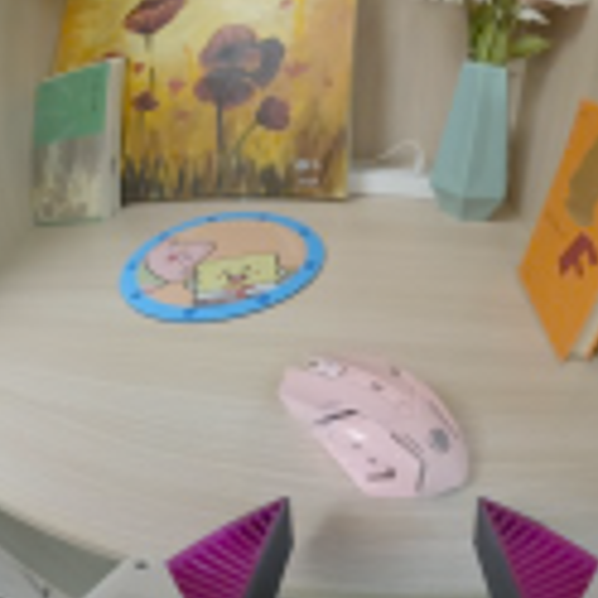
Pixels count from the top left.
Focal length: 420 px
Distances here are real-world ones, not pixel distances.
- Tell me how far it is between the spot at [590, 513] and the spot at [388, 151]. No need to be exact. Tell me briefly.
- Best guess: 0.54 m.
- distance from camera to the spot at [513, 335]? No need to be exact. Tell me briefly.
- Maybe 0.31 m.
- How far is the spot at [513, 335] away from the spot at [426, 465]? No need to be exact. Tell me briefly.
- Best guess: 0.17 m.
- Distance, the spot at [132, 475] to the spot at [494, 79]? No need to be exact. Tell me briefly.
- 0.50 m or so.
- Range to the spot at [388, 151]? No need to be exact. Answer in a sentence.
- I'd say 0.59 m.
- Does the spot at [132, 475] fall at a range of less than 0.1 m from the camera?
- No
